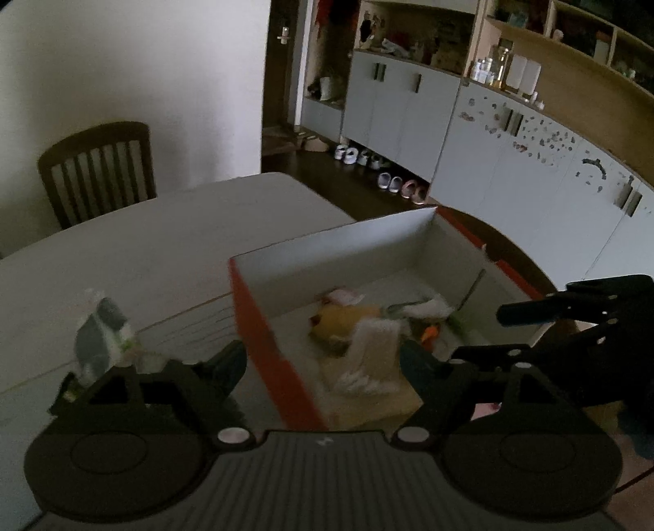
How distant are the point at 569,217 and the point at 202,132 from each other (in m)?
1.810

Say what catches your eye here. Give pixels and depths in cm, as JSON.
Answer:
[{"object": "yellow soft toy", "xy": [347, 320], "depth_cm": 31.2}, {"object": "white table", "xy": [144, 253], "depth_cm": 39.4}, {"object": "dark wooden chair", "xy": [98, 171], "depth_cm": 81.4}]

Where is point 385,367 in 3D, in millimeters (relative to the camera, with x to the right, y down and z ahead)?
(57, 80, 287)

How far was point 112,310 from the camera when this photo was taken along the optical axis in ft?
0.803

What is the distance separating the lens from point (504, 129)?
4.434 feet

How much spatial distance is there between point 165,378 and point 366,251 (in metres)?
0.301

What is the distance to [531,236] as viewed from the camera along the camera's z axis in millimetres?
1490

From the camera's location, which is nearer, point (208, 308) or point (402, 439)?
point (402, 439)

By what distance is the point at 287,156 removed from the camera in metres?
2.312

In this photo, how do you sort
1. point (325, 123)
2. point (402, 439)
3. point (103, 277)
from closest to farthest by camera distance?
point (402, 439) < point (103, 277) < point (325, 123)

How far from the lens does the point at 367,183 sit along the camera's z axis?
214.9 centimetres

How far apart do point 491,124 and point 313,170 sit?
128.3 centimetres

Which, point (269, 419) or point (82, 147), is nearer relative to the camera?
point (269, 419)

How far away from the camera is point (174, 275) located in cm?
37.2

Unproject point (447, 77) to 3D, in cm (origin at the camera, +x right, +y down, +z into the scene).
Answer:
(72.3, -121.9, 144.4)

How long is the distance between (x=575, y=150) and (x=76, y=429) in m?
1.824

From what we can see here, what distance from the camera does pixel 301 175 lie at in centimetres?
208.9

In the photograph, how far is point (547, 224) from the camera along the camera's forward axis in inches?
54.53
